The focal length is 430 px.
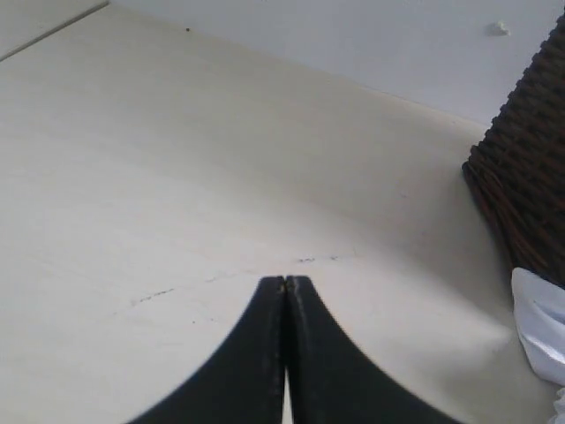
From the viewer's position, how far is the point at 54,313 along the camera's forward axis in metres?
0.266

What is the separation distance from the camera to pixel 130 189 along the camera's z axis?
358 mm

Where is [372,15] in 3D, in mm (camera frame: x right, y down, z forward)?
(117, -224, 556)

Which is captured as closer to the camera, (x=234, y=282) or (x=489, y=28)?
(x=234, y=282)

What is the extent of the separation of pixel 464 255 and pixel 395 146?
16.3 cm

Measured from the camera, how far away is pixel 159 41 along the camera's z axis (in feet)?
1.861

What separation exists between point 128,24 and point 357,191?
1.277ft

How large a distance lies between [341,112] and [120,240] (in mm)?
323

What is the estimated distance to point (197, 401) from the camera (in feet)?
0.208

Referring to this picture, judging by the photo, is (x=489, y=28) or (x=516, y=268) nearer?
(x=516, y=268)

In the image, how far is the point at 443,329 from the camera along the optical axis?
0.326 meters

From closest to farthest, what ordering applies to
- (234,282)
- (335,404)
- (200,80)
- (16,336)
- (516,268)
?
(335,404)
(16,336)
(234,282)
(516,268)
(200,80)

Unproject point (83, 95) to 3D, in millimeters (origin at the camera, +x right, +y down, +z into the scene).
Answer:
(-198, -97, 440)

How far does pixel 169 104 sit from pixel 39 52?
158mm

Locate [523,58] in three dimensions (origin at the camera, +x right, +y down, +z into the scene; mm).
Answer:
(304, -168, 551)

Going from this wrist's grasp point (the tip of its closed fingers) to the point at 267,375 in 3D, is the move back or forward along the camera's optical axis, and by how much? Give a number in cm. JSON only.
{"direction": "back", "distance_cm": 4.9}

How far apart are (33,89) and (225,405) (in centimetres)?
45.4

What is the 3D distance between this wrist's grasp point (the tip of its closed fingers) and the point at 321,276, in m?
0.221

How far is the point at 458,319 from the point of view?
33.6cm

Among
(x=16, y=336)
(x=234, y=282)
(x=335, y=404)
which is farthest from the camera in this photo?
(x=234, y=282)

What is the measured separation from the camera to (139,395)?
0.243 m

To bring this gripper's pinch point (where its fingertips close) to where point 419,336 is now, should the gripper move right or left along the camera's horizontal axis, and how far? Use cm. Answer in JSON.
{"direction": "right", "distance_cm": 9.8}

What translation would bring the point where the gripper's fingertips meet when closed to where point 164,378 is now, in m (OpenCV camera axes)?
(-0.069, 0.075, 0.133)

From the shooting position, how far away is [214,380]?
0.228ft

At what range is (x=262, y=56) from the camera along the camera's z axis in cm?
60.6

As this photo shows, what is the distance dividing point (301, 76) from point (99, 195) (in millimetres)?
339

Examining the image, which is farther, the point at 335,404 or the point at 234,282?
the point at 234,282
